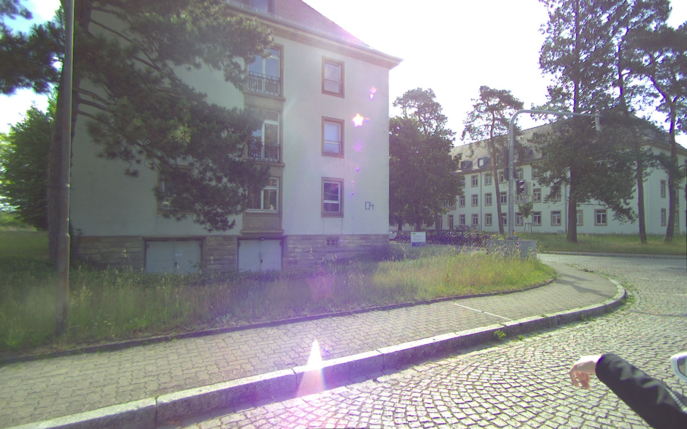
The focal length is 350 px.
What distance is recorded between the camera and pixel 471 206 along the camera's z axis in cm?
6608

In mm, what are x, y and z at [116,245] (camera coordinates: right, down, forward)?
(-10008, 1173, 15353)

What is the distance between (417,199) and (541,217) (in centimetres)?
2833

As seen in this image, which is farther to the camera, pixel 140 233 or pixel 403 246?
pixel 403 246

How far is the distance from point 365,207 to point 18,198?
38805mm

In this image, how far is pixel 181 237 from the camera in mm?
17072

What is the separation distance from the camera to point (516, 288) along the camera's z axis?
27.0 feet

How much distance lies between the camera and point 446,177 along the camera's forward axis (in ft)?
113

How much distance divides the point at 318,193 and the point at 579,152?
1905 centimetres

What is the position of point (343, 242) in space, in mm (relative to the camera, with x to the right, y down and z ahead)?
(-166, 1499, 21173)

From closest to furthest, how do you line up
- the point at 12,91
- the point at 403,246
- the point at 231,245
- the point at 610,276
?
the point at 12,91 → the point at 610,276 → the point at 231,245 → the point at 403,246

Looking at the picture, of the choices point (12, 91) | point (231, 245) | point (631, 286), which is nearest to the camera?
point (12, 91)

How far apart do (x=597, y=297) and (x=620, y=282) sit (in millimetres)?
4354

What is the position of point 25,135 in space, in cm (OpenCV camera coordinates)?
(-3483, -852, 3823)

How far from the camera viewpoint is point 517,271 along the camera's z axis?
9.76 meters

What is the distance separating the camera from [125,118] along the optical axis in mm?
7010

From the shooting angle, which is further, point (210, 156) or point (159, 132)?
point (210, 156)

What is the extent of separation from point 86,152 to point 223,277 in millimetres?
10896

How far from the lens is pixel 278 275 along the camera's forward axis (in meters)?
9.24

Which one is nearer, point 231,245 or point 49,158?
point 49,158

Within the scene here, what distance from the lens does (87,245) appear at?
14821mm

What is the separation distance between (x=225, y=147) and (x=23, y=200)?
42.9 meters

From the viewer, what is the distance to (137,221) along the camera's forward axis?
15794 millimetres
